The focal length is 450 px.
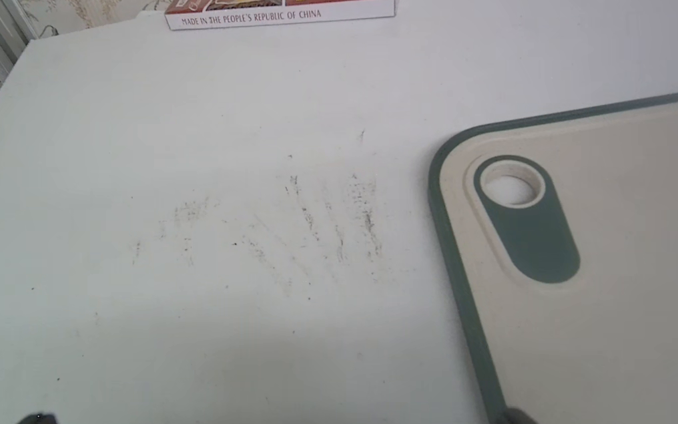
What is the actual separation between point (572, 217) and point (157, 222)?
0.207 metres

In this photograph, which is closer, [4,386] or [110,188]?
[4,386]

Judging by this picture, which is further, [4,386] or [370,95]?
[370,95]

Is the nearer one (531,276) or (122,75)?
(531,276)

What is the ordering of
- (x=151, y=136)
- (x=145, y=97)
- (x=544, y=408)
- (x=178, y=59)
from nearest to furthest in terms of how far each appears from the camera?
(x=544, y=408)
(x=151, y=136)
(x=145, y=97)
(x=178, y=59)

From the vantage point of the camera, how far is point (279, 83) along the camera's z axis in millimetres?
309

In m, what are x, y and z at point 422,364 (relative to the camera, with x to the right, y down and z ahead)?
(0.030, 0.055, 0.184)

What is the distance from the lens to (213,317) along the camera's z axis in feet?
0.675

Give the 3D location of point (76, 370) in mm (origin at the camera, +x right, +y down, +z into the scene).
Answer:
(-122, 69, 198)

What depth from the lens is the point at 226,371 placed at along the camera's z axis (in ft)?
0.623

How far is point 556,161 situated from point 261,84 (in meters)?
0.189

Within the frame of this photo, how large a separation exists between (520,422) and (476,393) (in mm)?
85

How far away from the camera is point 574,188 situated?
223 millimetres

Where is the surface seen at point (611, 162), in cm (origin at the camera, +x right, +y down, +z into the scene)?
(12.6, -2.3, 22.9)

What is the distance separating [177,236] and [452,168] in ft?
0.490

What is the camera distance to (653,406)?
0.552 feet

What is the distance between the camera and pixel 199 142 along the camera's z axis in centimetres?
28.1

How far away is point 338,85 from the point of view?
29.7 centimetres

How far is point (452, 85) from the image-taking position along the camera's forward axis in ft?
0.921

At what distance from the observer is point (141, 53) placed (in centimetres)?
36.6

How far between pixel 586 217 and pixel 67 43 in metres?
0.438

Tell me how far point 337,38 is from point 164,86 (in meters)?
0.138

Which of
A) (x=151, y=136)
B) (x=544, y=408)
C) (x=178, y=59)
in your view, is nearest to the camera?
(x=544, y=408)
